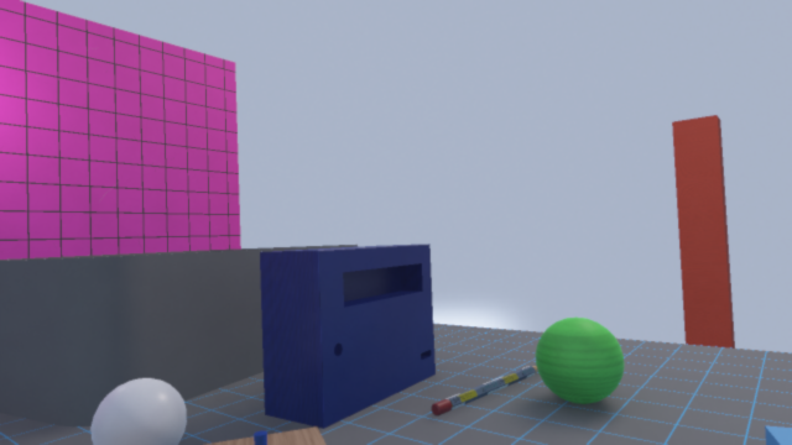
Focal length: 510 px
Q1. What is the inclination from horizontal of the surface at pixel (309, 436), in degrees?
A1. 0 deg

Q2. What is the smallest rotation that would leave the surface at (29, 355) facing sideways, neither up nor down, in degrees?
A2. 0 deg

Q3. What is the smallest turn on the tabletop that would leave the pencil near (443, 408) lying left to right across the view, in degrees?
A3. 45 deg

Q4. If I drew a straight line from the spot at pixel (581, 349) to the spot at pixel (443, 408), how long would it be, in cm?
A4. 9.5 cm

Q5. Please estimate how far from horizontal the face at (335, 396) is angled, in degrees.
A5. 90 deg

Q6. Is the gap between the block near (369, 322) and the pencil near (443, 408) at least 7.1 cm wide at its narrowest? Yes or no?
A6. no

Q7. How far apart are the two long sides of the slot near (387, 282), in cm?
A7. 2.3 cm

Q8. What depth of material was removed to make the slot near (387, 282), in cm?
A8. 2.1 cm

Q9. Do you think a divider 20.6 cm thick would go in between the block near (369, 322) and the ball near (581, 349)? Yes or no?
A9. no

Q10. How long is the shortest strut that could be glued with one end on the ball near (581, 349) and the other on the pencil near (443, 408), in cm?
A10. 3.2 cm

